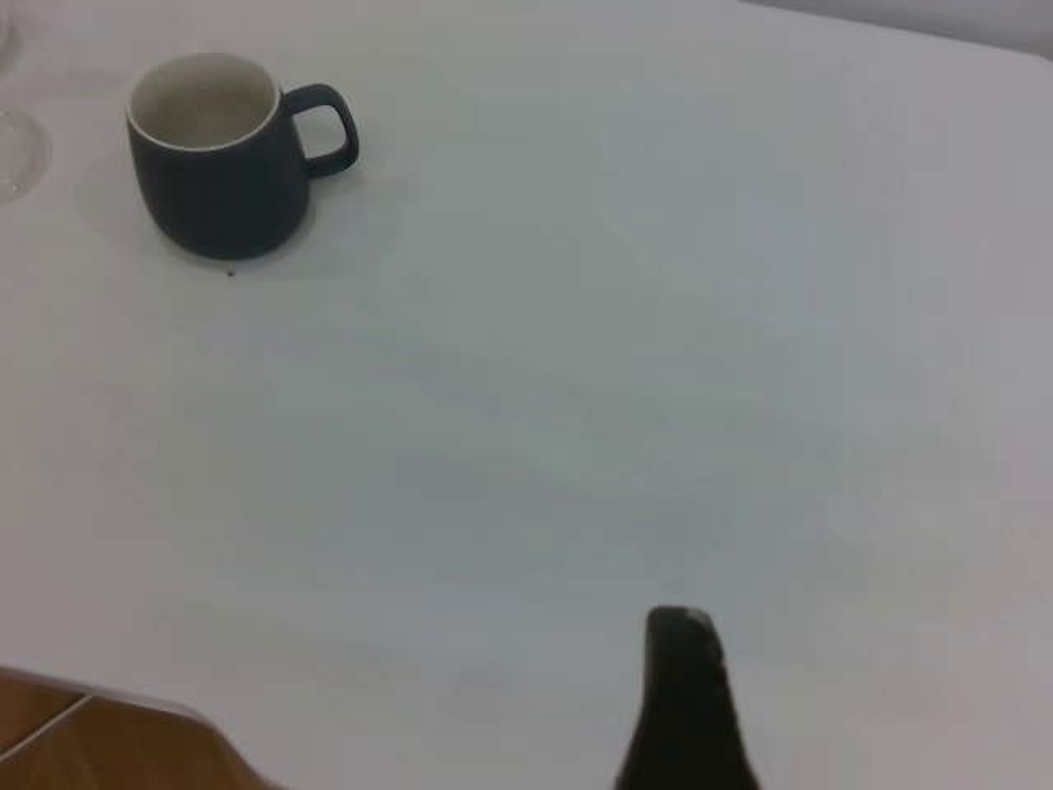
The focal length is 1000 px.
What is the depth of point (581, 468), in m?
0.529
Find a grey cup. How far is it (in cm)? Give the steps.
Pixel: (214, 183)
Endpoints: (201, 256), (263, 68)
Size in pixels = sqrt((263 - 201)**2 + (256 - 68)**2) = 198 px
True size ~ 11.2 cm
Distance from the camera = focal length * true size / size in pixels = 1000 * 11.2 / 198 = 56.6 cm
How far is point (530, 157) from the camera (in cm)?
64.5
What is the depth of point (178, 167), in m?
0.526
